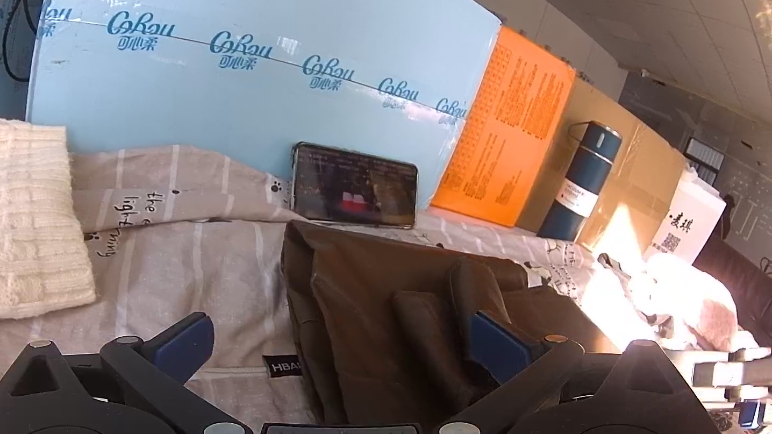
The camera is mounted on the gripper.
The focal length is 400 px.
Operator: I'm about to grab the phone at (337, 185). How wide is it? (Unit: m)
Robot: 0.07 metres.
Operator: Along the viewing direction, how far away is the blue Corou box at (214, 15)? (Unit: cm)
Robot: 28 centimetres.
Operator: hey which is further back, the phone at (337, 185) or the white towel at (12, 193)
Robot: The phone.
